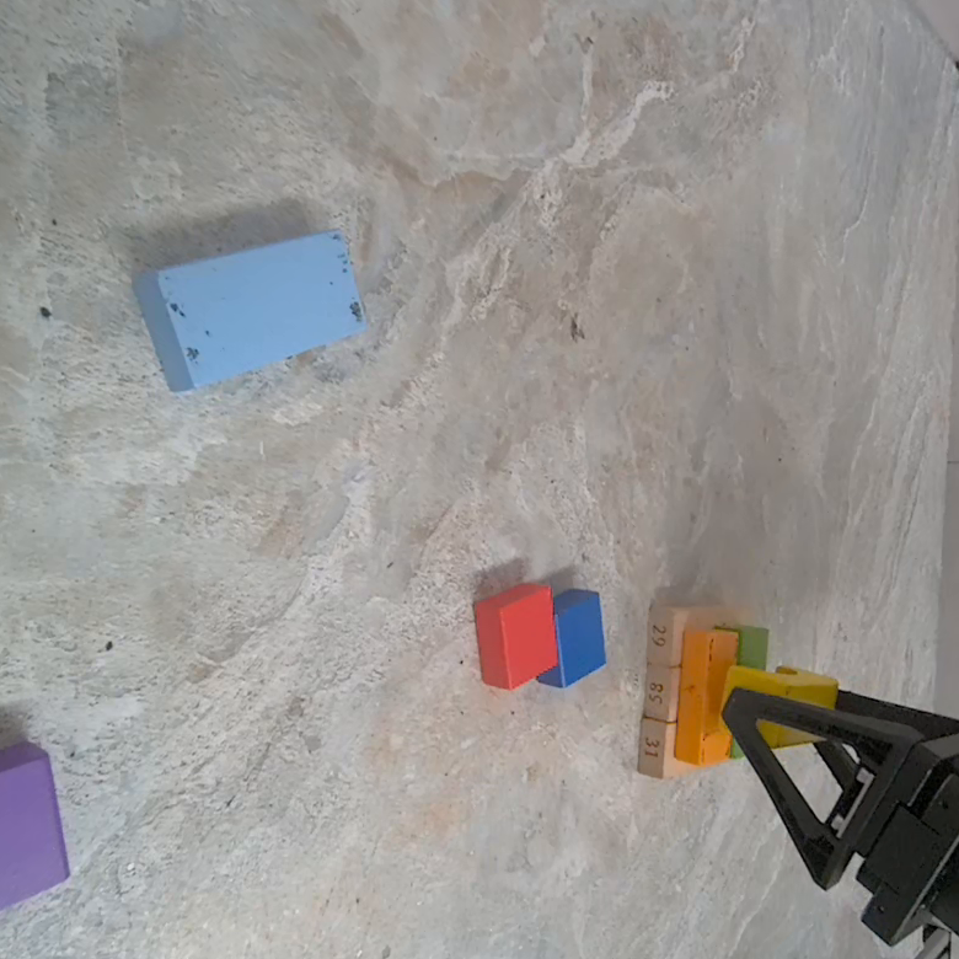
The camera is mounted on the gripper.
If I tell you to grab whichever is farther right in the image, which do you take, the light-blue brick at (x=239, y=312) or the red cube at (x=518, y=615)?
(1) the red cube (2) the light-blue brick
(1) the red cube
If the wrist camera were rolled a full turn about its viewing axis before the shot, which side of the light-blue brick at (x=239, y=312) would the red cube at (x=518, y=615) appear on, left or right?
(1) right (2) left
(1) right
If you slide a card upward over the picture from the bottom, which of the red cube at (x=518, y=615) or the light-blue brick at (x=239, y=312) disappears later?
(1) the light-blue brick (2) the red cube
(1) the light-blue brick
